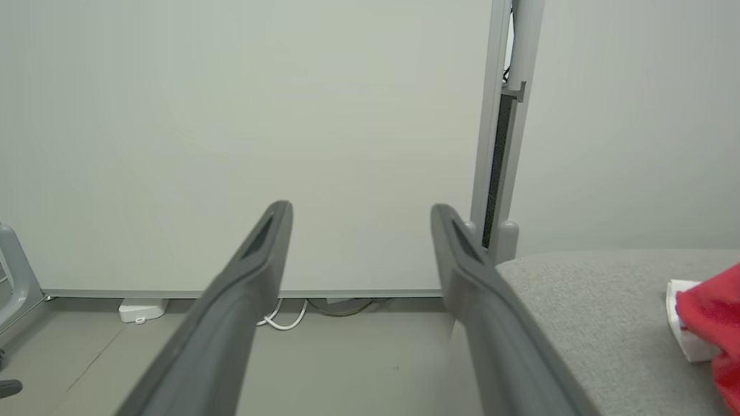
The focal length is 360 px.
**Question:** At what distance from the camera does the spot at column 92, row 87 appear?
**Answer:** I'd estimate 579 millimetres.

**Question:** Guess how far the seat at column 591, row 312 is from the lens.
**Answer:** Close to 304 millimetres.

**Question:** At what distance from the camera does the spot at column 331, row 78 appear?
**Answer:** 571 millimetres from the camera.

**Question:** Depth estimate for the spot at column 147, row 222, please.
**Answer:** It's about 694 millimetres away.

**Question:** Does the pale partition panel at column 194, row 119 fall at a range of less than 300 millimetres from the camera?
**Answer:** no

**Question:** Tell me the distance from the viewpoint to the spot at column 689, row 150.
**Answer:** Maybe 612 millimetres.

**Question:** Roughly how far is the pale partition panel at column 194, row 119 from the seat at column 591, row 312 in the actual scene?
**Answer:** Just about 628 millimetres.

